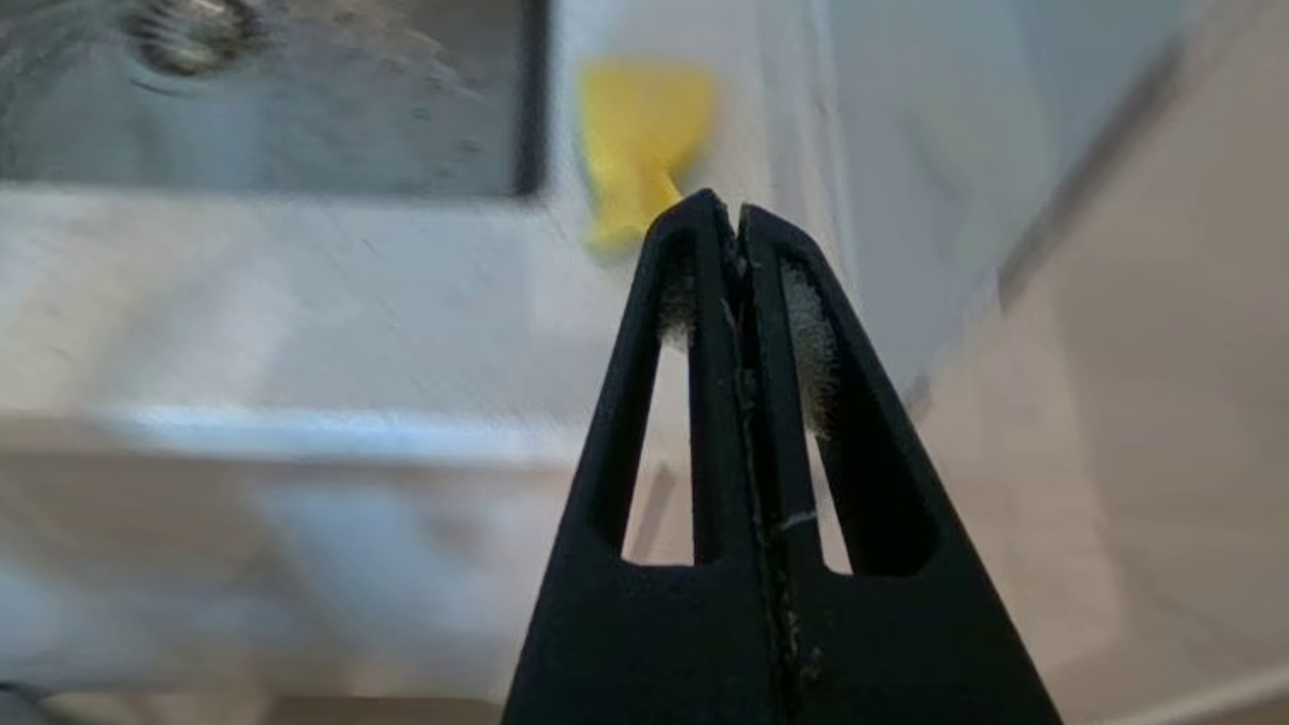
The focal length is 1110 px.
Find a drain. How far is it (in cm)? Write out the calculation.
Position in the image: (192, 26)
Edges: (133, 48), (269, 1)
Span in pixels = √((269 − 133)² + (48 − 1)²) = 144 px
True span ≈ 10.1 cm
Distance = focal length × true span / span in pixels = 1110 × 10.1 / 144 = 77.9 cm
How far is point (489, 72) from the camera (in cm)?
79.8
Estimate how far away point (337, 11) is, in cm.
81.1
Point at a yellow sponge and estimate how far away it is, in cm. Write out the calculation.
Position in the image: (641, 98)
Edges: (583, 157), (694, 157)
Span in pixels = 694 − 583 = 111 px
True span ≈ 4.9 cm
Distance = focal length × true span / span in pixels = 1110 × 4.9 / 111 = 49.0 cm
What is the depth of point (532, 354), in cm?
46.6
